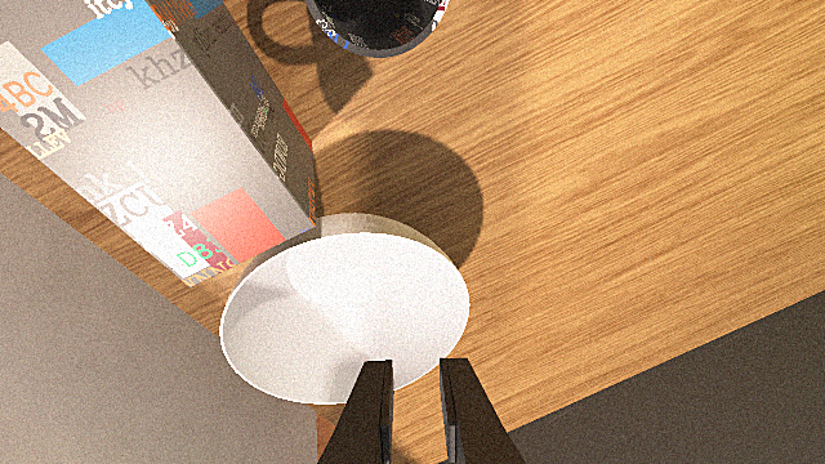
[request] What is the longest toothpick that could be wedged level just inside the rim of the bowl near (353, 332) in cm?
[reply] 21.6 cm
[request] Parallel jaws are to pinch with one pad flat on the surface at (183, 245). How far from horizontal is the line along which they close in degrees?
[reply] 90°
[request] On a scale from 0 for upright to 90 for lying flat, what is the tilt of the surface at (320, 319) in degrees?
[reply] 40°
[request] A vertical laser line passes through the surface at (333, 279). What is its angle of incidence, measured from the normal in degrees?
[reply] 0°
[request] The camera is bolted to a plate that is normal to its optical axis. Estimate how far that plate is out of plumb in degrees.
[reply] 52°
